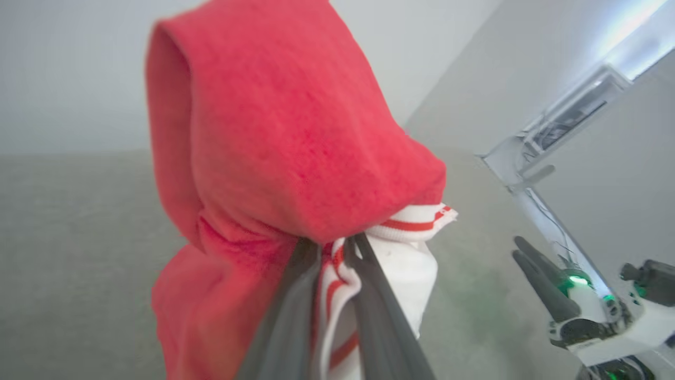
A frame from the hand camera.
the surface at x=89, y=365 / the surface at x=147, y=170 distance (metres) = 0.194
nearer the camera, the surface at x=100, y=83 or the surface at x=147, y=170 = surface at x=147, y=170
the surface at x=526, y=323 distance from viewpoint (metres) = 0.414
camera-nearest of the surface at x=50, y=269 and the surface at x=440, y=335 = surface at x=50, y=269
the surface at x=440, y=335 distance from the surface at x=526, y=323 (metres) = 0.209
